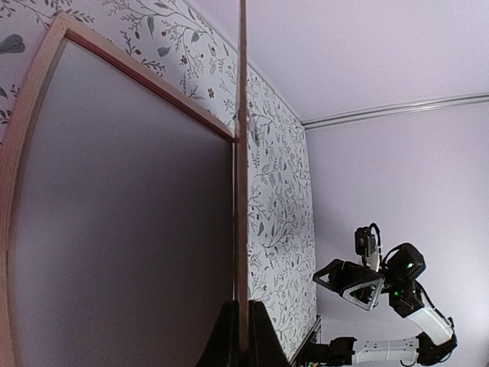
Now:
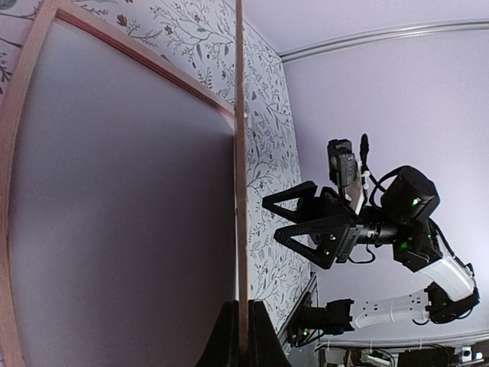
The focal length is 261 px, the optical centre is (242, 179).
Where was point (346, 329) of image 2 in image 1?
[346, 362]
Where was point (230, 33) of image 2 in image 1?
[270, 113]
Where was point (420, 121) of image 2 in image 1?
[419, 187]
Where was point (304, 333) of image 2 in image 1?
[309, 366]
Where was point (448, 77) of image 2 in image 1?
[447, 148]
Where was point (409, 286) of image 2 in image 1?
[403, 329]
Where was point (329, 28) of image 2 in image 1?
[348, 104]
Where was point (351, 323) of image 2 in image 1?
[353, 356]
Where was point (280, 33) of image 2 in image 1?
[306, 106]
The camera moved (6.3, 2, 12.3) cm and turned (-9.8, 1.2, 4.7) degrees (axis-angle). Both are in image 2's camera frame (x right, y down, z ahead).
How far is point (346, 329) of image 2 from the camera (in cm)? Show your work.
In image 1: (346, 362)
Lens distortion: too large to triangulate
Depth by eye ≈ 52.4 cm
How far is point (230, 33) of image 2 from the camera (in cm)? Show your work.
In image 1: (270, 113)
Lens distortion: too large to triangulate
Depth by eye ≈ 46.0 cm
